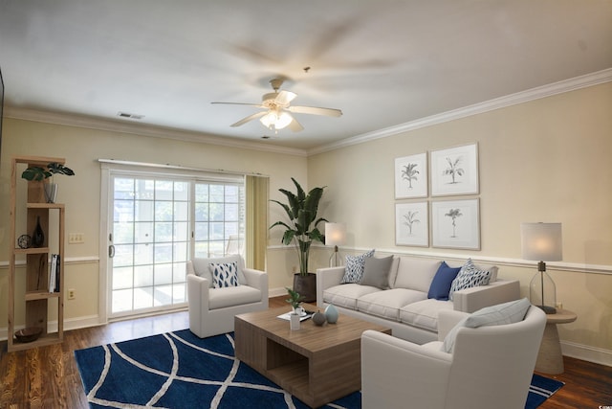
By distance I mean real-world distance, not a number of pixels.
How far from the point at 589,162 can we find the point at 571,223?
0.59 meters

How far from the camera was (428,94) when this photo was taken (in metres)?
3.77

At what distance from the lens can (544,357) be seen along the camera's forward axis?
3146 mm

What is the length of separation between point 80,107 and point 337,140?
3571 millimetres

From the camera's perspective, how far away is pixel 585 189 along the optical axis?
3.37 meters

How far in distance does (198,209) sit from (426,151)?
135 inches

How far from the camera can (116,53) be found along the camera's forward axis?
280 cm

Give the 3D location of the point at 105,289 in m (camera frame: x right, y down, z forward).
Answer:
(-2.62, 1.11, 4.70)

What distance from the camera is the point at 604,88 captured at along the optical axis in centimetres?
328

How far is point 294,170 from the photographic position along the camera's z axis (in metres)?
6.56

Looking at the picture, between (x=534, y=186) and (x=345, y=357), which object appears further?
(x=534, y=186)

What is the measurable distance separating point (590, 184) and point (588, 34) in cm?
144

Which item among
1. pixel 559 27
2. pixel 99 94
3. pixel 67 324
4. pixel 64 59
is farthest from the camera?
pixel 67 324

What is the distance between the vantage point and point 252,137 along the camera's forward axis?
5668 mm

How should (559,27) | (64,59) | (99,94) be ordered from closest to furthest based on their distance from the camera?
(559,27) < (64,59) < (99,94)

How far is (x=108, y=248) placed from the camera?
4766 millimetres

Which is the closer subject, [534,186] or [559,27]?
[559,27]

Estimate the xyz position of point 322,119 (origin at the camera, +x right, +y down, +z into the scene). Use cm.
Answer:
(22, -110, 466)

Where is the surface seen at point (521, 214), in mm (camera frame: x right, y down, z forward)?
(2278, 101, 3799)

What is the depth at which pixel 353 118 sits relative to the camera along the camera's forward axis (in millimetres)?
4641

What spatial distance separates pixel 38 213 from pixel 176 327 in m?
2.08

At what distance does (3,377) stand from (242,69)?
3.34m

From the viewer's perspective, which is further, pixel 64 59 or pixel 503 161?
pixel 503 161
